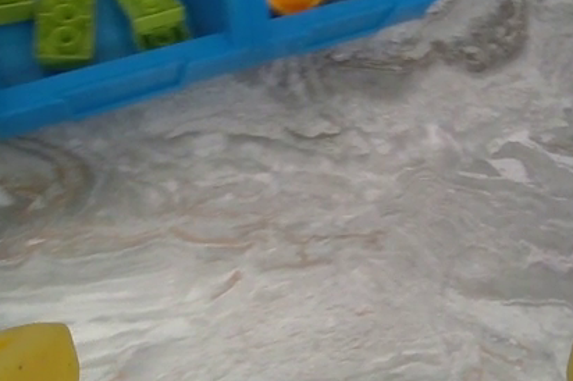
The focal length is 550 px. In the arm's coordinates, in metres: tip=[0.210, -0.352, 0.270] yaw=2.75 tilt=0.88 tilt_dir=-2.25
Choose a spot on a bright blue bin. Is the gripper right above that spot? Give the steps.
Bright blue bin: at (142, 81)
Spot straight below the gripper: (182, 367)
Offset right in the picture ≈ -0.041 m
Offset up in the picture ≈ 0.154 m
Picture right, in the arm's axes = (cos(yaw), sin(yaw)) = (cos(2.75), sin(2.75)) = (-0.924, 0.382)
Picture up, in the arm's axes = (-sin(yaw), cos(yaw)) = (-0.382, -0.924)
Move = offset right × picture right + offset up × picture up = -0.041 × (-0.924, 0.382) + 0.154 × (-0.382, -0.924) = (-0.021, -0.158) m
New position = tip + move = (0.210, -0.352) + (-0.021, -0.158) = (0.189, -0.510) m
Distance to move = √((-0.021)² + (-0.158)²) = 0.159 m
Lined up (within 0.02 m)? 0.159 ≥ 0.02, so no
